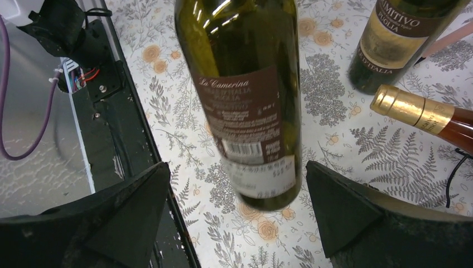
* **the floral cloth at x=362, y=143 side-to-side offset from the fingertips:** Right by 0.187m.
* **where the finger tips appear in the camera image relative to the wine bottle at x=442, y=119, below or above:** Below.
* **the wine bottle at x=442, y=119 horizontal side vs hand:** Right.
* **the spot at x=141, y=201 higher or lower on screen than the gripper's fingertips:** Lower.
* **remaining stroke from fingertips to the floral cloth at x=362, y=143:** 0.142m.
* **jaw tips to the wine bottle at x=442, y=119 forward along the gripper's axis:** 0.066m.
